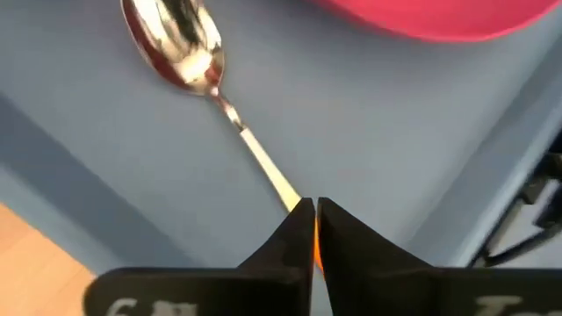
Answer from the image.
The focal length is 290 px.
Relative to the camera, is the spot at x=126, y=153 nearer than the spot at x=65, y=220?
no

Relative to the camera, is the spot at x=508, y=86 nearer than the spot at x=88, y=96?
no

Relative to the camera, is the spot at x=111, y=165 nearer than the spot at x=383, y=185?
yes

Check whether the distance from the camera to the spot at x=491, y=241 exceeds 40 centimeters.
no

